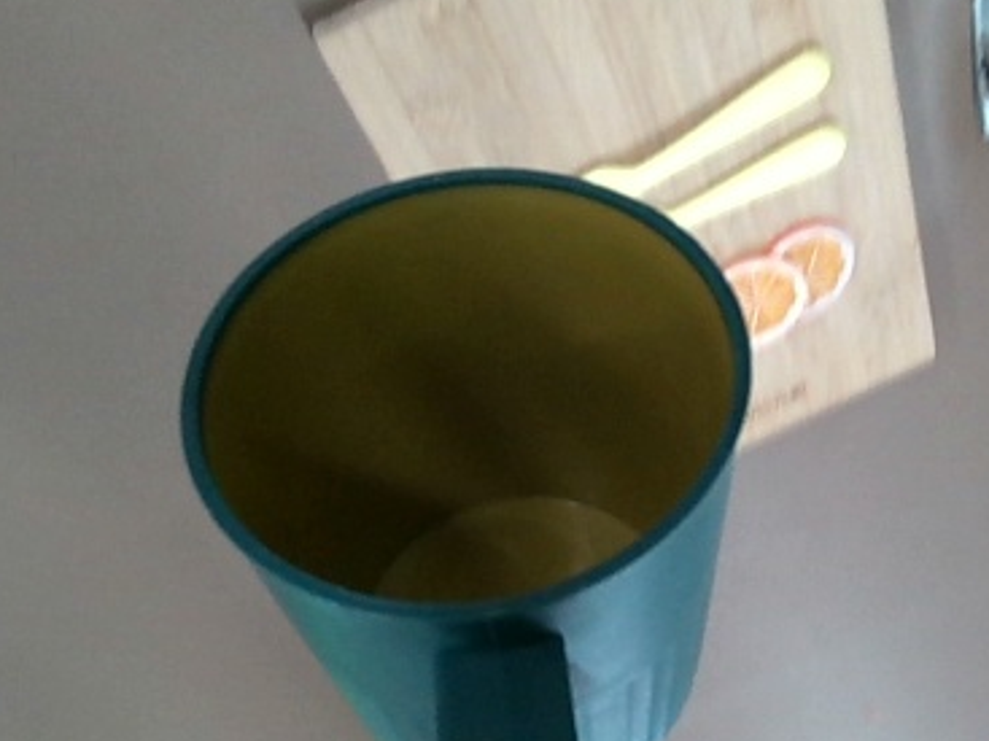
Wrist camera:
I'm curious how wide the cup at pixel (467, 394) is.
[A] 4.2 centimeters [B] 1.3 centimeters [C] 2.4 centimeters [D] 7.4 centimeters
[D] 7.4 centimeters
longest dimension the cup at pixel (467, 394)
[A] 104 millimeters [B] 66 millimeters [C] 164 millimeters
[A] 104 millimeters
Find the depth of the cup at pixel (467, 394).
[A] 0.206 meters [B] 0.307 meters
[A] 0.206 meters
